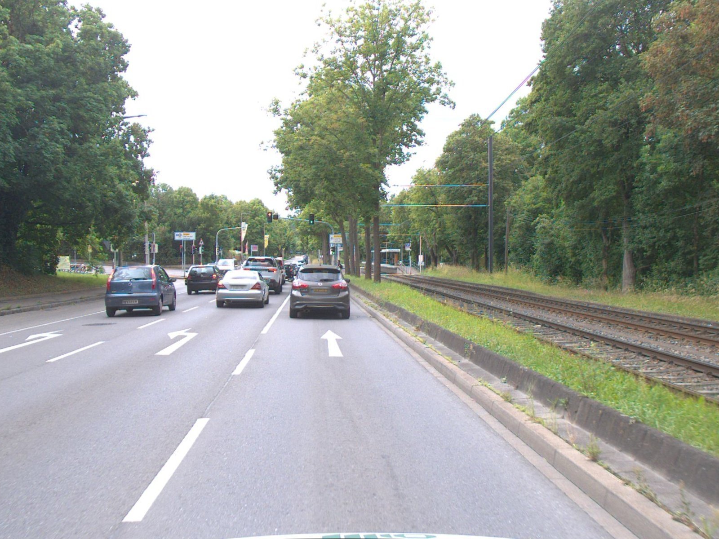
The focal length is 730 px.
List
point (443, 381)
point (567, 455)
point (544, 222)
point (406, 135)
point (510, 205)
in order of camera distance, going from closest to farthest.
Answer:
point (567, 455) → point (443, 381) → point (406, 135) → point (544, 222) → point (510, 205)

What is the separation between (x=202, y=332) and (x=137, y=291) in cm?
500

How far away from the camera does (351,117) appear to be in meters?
41.0

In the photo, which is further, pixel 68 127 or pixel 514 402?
pixel 68 127

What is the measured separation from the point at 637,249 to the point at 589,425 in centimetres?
2813

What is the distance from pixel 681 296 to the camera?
26.5m

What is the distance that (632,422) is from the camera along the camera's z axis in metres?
5.71

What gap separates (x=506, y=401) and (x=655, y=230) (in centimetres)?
2551

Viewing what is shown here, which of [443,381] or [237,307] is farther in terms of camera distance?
[237,307]

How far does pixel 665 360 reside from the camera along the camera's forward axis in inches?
529

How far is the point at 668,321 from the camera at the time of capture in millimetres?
21219

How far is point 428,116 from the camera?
47.5m

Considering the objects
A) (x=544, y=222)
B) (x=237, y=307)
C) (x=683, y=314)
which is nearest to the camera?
(x=683, y=314)

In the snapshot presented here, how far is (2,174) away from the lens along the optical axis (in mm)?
28805

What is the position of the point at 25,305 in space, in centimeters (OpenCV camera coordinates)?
(-1275, 132, 2742)

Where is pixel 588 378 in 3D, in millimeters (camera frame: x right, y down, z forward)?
(2286, 1037, 7311)

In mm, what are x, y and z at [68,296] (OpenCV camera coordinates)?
(-14272, 1242, 35241)

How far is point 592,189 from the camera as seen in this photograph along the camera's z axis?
37991mm

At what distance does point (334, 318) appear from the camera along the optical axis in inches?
855

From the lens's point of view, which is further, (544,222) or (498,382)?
(544,222)

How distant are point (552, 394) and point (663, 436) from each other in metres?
2.29

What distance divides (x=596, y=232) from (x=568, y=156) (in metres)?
5.71

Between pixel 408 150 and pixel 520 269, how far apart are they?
15348 mm
